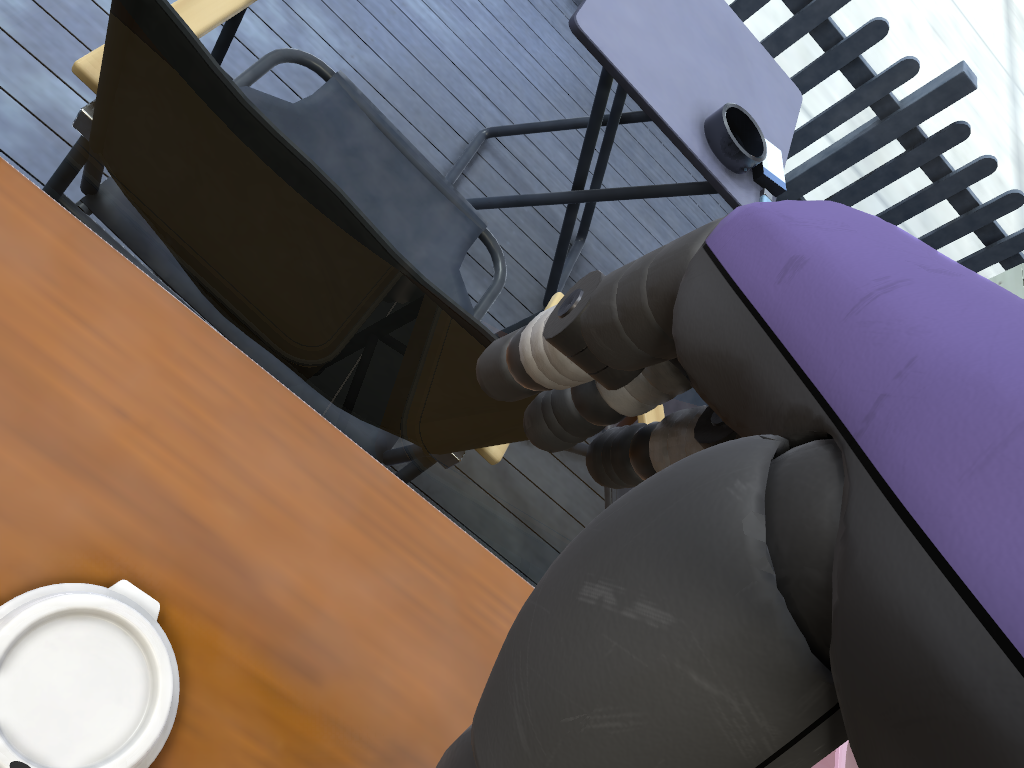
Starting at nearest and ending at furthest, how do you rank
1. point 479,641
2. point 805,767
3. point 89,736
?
point 805,767
point 89,736
point 479,641

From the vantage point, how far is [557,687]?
0.088 metres

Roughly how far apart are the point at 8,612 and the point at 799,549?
38.7 centimetres

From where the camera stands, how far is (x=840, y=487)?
80 mm

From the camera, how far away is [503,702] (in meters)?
0.094

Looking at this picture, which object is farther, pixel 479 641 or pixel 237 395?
pixel 479 641

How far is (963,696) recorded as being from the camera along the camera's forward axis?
59 mm

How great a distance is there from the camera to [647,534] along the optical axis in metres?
0.086

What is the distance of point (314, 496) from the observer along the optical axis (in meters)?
0.503

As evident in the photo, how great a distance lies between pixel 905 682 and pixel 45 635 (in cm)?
39.4

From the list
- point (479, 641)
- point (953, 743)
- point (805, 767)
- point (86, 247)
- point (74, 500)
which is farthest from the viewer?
point (479, 641)

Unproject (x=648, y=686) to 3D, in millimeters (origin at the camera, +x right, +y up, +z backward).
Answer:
(12, -26, -82)

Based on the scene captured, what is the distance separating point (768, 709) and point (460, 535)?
0.482 meters

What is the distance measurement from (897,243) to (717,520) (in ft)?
0.144

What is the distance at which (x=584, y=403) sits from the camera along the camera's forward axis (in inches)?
7.87

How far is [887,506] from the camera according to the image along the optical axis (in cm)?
7.1

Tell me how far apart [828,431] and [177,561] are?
1.346 feet

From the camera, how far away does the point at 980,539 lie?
0.063m

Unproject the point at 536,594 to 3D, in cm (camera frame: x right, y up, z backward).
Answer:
(0.2, -2.1, -9.5)

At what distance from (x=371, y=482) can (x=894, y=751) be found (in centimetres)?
47.6

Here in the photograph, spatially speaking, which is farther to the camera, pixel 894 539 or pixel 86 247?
pixel 86 247

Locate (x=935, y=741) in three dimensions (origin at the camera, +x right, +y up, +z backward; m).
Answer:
(0.027, -0.023, -0.062)

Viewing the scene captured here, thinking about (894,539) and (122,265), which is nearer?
(894,539)
